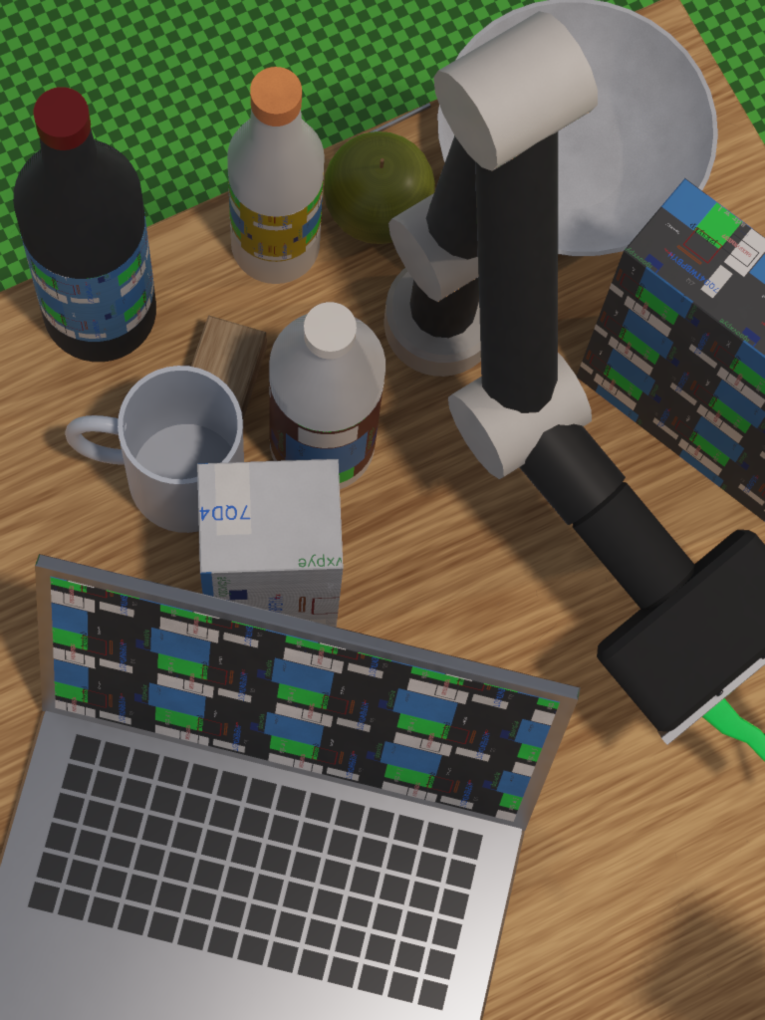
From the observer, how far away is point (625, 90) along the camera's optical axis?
163.0cm

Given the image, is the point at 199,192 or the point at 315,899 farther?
the point at 199,192

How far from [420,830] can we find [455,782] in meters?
0.052

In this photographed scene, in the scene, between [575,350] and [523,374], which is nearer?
[523,374]

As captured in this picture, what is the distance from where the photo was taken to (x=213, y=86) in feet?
7.518

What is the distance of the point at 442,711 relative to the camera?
4.499ft

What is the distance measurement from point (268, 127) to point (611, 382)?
0.301 meters

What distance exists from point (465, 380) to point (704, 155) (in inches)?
8.63

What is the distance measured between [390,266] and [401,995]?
1.590ft

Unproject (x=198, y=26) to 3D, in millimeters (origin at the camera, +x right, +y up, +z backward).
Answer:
(-179, 471, -2308)

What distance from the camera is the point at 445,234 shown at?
1.384 metres

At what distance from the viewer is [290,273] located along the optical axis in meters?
1.579

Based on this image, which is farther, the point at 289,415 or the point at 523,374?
the point at 289,415

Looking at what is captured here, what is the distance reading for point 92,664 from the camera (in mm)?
1421

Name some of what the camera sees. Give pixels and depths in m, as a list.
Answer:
- box (272, 536): 1.379 m

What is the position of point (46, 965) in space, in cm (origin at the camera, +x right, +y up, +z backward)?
(-20.6, -27.9, -145.1)

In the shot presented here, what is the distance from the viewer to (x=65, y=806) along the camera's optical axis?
1.477 meters

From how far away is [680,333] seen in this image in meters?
1.408
